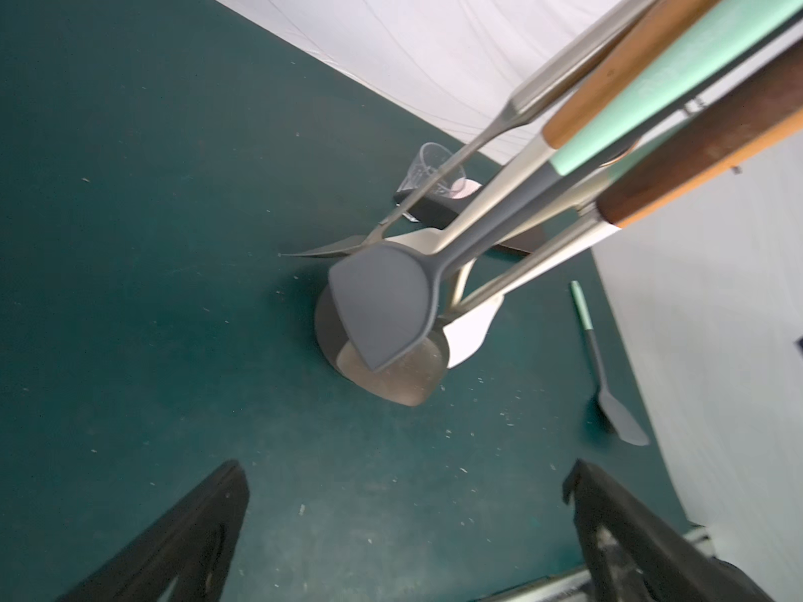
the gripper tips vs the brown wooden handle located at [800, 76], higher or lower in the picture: lower
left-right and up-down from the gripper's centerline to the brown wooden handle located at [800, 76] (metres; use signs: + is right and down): (+0.13, -0.10)
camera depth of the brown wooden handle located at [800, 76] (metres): 0.11
